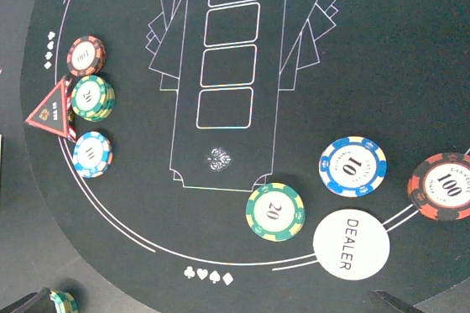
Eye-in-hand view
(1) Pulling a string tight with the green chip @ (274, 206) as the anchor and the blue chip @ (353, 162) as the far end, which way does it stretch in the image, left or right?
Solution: Right
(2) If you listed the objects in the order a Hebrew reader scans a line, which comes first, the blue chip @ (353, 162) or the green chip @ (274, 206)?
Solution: The blue chip
